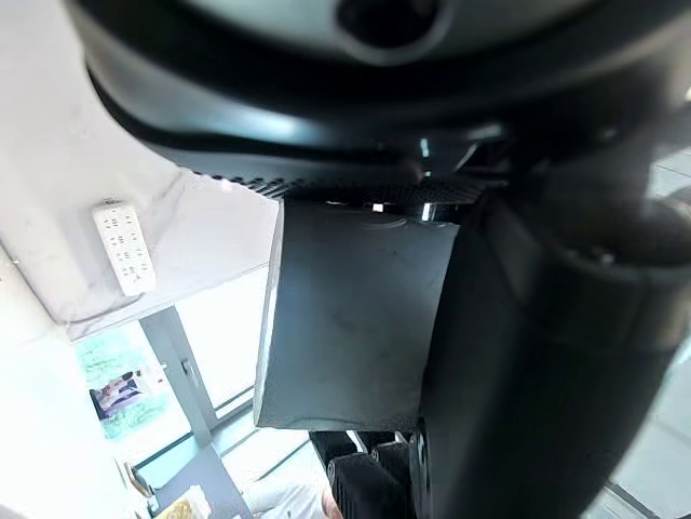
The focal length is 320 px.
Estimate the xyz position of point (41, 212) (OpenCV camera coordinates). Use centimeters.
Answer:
(-58.5, -11.6, 58.9)

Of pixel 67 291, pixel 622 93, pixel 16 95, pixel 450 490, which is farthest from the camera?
pixel 67 291

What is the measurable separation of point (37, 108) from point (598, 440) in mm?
787

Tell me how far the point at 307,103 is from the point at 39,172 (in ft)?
2.523

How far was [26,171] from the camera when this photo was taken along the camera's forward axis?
545 mm

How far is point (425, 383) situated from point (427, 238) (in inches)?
1.41

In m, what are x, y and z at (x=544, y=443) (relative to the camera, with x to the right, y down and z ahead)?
(0.029, 0.027, 0.051)

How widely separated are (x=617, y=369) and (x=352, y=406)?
0.188 feet

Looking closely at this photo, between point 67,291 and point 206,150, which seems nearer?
point 206,150

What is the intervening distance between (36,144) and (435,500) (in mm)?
778

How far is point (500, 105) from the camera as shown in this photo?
4.5cm

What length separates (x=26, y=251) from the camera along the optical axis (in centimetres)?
60.2

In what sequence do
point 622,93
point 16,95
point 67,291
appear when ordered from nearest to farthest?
point 622,93
point 16,95
point 67,291

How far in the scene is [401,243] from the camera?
0.080 metres

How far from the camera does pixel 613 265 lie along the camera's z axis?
42 mm

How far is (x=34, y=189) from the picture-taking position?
56.4cm

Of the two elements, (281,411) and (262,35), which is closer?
(262,35)

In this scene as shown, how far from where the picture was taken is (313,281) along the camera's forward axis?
0.078m

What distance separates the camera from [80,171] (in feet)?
1.966

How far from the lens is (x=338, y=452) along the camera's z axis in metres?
0.149

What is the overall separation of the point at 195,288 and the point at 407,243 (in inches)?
37.57

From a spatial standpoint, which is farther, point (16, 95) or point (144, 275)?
point (144, 275)

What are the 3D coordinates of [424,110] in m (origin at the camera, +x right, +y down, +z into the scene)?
(0.009, -0.024, 0.046)
